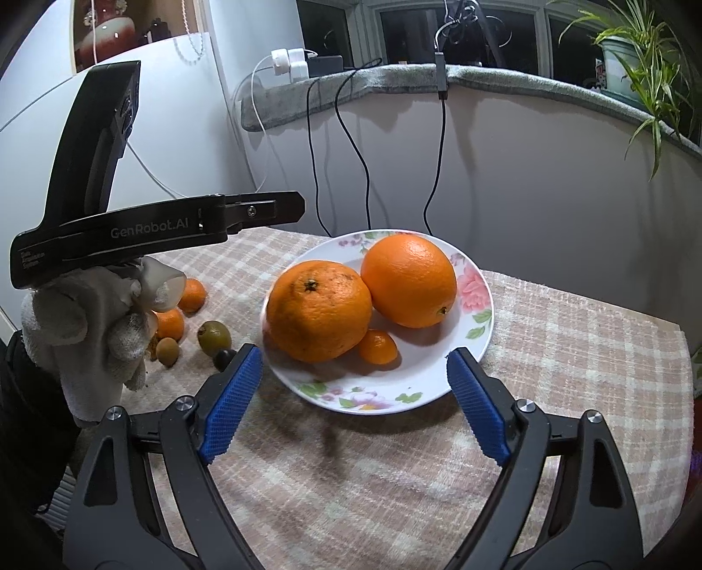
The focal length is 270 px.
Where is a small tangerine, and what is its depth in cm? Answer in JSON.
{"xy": [378, 347], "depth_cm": 17.6}
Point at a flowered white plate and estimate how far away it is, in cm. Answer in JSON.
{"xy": [386, 404], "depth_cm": 14.1}
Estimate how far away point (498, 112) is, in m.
0.269
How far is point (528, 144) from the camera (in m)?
0.275
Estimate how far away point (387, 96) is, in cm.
33.0
